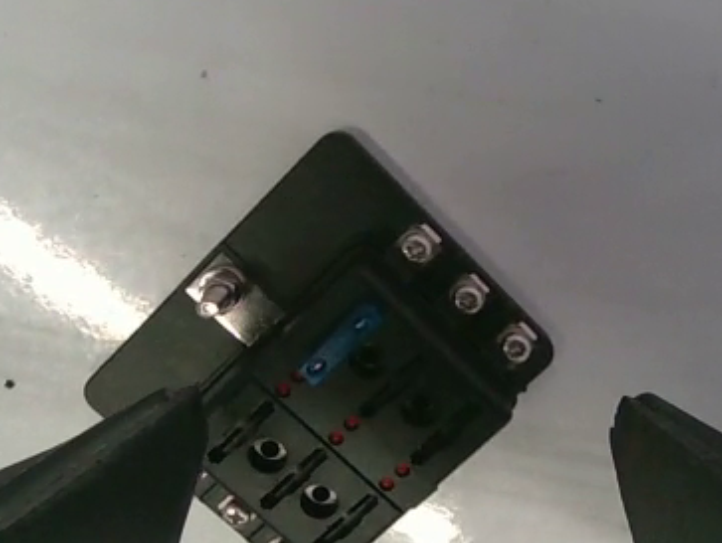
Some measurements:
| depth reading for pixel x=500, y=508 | 0.186 metres. |
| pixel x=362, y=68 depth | 0.165 metres. |
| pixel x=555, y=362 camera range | 0.176 metres. |
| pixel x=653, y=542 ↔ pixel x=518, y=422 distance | 0.059 metres. |
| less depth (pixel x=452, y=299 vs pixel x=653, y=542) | Pixel x=653, y=542. |
